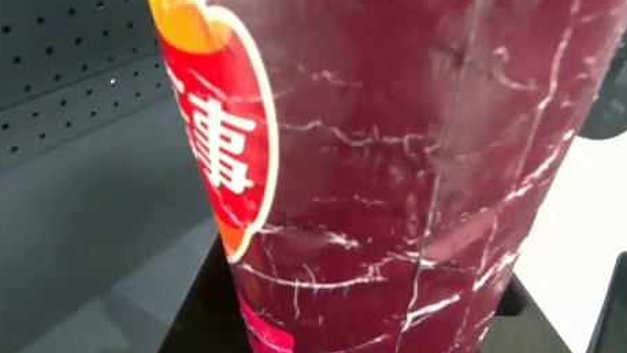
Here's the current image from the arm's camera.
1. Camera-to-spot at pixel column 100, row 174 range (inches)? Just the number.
14.8
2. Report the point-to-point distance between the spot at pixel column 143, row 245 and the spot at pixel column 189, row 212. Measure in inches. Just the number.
1.9
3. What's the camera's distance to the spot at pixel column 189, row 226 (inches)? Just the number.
14.3
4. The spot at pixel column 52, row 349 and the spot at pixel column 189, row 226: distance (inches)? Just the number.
5.2
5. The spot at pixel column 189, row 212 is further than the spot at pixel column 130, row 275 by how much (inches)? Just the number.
2.2
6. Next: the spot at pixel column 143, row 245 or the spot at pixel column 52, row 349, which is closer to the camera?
spot at pixel column 52, row 349
